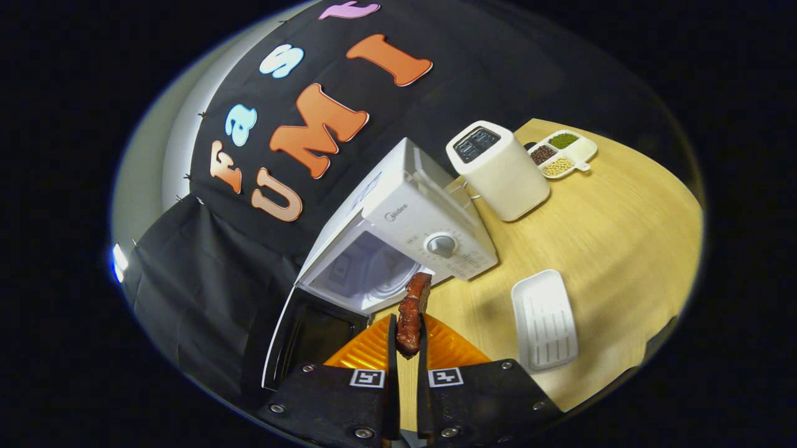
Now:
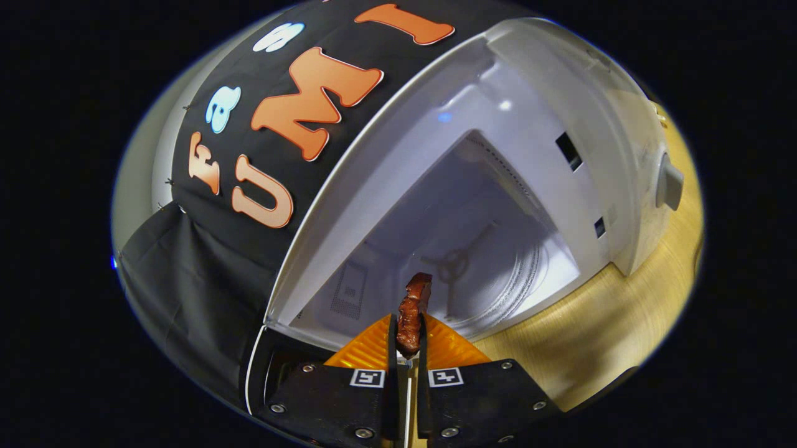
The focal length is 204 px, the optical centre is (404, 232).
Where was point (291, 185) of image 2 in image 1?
[300, 192]
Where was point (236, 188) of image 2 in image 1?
[256, 190]
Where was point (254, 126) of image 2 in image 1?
[272, 147]
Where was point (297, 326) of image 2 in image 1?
[312, 286]
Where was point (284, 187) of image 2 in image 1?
[296, 194]
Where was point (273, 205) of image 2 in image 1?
[286, 205]
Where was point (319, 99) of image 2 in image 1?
[321, 133]
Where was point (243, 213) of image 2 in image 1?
[260, 208]
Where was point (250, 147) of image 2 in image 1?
[269, 162]
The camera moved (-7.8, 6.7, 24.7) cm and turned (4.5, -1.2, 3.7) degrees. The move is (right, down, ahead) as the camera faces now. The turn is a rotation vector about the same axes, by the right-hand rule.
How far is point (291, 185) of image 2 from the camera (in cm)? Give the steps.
Match in image 1: (300, 192)
Lens distortion: too large to triangulate
Estimated depth ≈ 55.7 cm
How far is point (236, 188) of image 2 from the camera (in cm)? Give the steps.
Match in image 1: (256, 190)
Lens distortion: too large to triangulate
Estimated depth ≈ 55.2 cm
